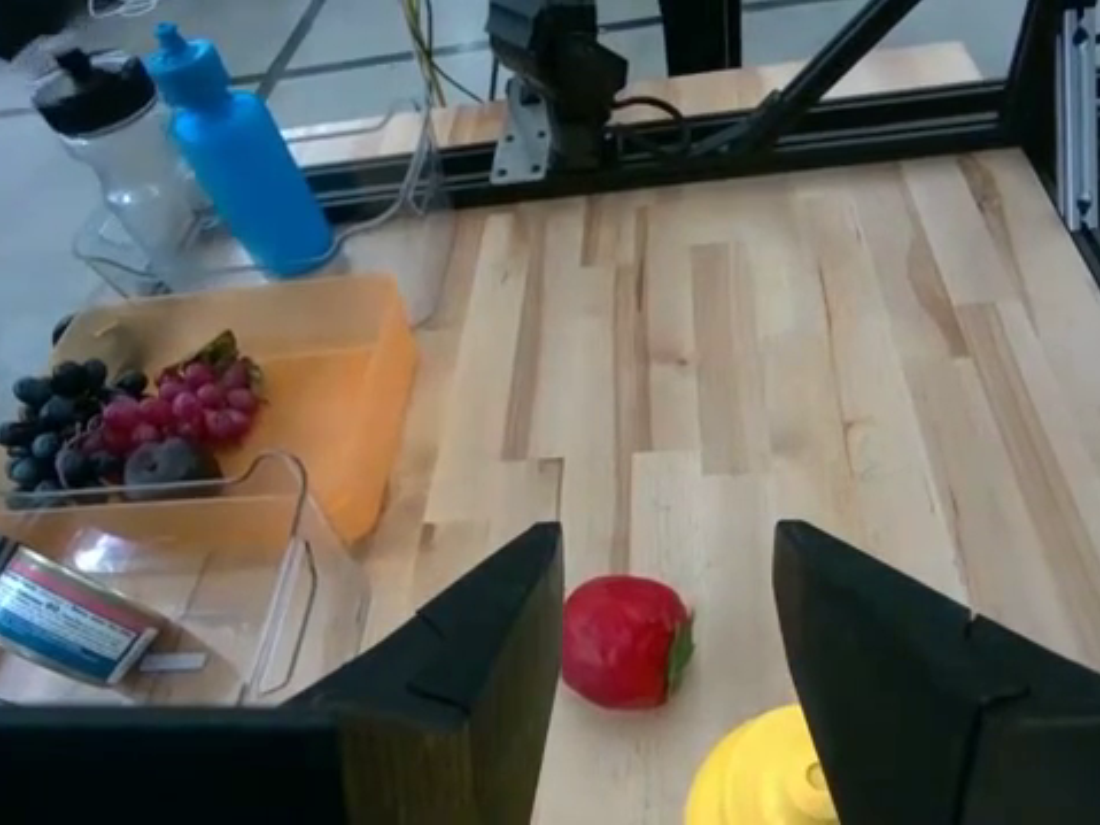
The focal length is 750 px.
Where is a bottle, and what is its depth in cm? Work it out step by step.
Location: (223, 127)
Endpoints: (195, 171), (274, 125)
Size in pixels = √((274 - 195)² + (171 - 125)²) = 91 px
Actual size ≈ 6.9 cm
Distance from the camera = focal length · actual size / size in pixels = 750 · 6.9 / 91 = 56.9 cm
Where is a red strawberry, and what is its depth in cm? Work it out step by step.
Location: (628, 619)
Endpoints: (628, 577), (628, 706)
Size in pixels = 706 - 577 = 129 px
Actual size ≈ 5.9 cm
Distance from the camera = focal length · actual size / size in pixels = 750 · 5.9 / 129 = 34.3 cm
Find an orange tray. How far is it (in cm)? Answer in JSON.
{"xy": [320, 329], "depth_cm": 56.3}
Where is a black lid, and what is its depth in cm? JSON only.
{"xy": [90, 97], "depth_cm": 44.8}
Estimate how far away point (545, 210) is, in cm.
65.0
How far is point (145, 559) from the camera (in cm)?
47.9
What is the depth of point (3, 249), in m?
2.38
